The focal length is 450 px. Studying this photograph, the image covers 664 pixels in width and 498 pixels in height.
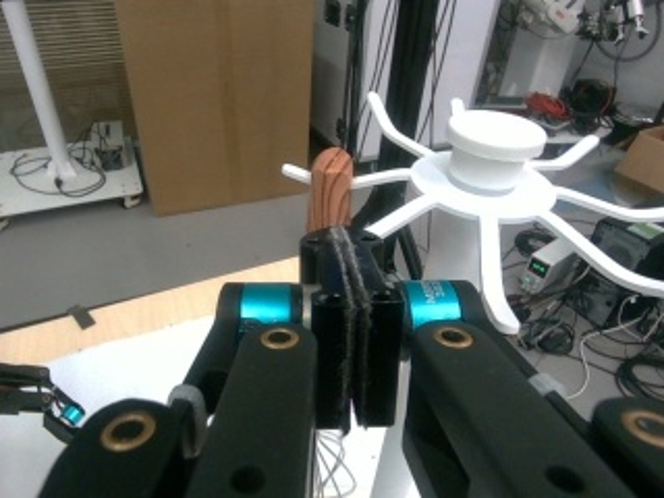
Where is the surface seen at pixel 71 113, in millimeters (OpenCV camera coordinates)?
(-1320, -690, 2163)

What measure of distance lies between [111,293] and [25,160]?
3.656 ft

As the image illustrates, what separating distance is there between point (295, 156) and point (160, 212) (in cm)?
66.1

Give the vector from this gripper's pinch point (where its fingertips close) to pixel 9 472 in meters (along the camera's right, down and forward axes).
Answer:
(-0.340, 0.231, 0.333)

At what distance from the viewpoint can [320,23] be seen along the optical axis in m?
2.175

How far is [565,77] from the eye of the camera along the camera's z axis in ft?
9.831

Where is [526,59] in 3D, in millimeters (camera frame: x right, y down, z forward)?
(1137, -1123, 2762)

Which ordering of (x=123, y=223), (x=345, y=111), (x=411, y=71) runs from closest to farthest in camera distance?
(x=411, y=71), (x=123, y=223), (x=345, y=111)

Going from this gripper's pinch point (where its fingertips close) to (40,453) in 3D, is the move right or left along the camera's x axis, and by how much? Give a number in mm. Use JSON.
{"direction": "left", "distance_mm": 318}

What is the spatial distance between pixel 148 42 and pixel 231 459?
179.9 cm

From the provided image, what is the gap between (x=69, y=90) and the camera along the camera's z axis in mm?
2100

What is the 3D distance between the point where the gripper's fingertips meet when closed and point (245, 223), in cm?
187.5

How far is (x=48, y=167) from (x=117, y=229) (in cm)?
60.8

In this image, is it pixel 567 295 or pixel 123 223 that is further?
pixel 123 223

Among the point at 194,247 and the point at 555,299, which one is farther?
the point at 194,247

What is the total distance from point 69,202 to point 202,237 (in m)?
0.608

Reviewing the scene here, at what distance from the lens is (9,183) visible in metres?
1.930

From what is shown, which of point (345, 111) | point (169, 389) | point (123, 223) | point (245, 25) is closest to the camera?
point (169, 389)

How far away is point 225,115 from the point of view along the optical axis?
1.815 metres

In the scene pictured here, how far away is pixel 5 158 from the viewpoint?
211.5cm

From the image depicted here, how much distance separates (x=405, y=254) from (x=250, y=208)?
0.789 metres

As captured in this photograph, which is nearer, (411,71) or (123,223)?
(411,71)

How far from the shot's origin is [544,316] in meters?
1.587

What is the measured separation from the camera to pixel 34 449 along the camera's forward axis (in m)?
0.468

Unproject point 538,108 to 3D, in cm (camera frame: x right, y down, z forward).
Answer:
(117.7, -80.6, 269.4)

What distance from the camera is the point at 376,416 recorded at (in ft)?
0.289

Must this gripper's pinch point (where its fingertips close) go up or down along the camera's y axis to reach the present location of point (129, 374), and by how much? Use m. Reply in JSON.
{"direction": "down", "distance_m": 0.155}
